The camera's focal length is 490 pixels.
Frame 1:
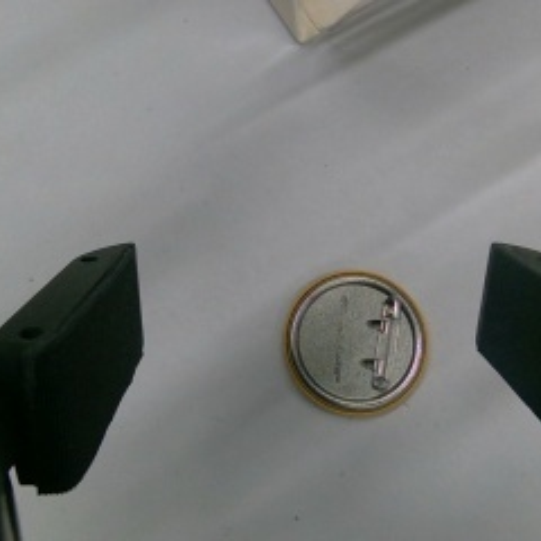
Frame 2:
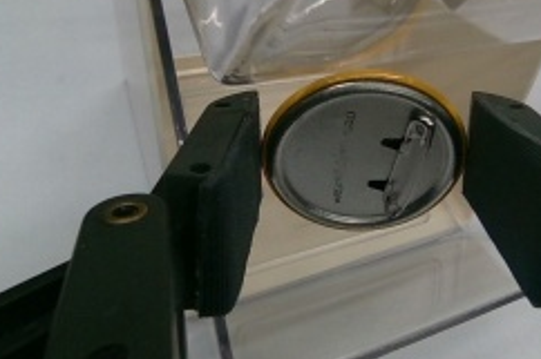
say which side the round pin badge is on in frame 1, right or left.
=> right
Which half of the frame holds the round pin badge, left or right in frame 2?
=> right
